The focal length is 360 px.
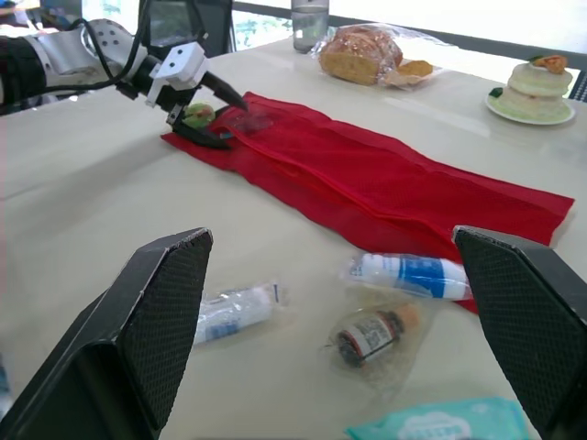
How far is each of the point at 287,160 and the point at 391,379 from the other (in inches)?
10.69

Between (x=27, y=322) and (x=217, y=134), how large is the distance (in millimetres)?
311

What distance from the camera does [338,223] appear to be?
0.36 metres

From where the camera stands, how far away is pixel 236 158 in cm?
45.8

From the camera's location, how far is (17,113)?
1.972 feet

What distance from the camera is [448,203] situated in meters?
0.36

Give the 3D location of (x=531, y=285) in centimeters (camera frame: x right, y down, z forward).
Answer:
(4.6, 1.2, 6.8)

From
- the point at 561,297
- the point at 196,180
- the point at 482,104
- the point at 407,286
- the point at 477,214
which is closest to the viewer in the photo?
the point at 561,297

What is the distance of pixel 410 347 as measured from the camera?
256 mm

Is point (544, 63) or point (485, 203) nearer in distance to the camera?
point (485, 203)

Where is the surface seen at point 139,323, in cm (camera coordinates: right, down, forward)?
(-2.7, 1.7, 6.1)

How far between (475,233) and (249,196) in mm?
334

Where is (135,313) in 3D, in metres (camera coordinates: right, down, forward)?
(-0.027, 0.016, 0.060)

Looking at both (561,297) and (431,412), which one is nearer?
(561,297)

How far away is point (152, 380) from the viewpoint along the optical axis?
6.5 centimetres

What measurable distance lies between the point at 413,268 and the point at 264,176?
0.22m

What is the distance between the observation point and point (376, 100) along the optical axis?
586 mm

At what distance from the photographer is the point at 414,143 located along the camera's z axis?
0.47m

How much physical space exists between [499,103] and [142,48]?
1.643 ft

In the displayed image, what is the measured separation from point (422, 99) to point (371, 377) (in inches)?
19.12

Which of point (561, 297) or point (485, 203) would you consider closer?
point (561, 297)

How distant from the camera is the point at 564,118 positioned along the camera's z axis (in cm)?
49.2

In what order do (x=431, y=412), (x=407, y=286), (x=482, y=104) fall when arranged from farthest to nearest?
(x=482, y=104), (x=407, y=286), (x=431, y=412)
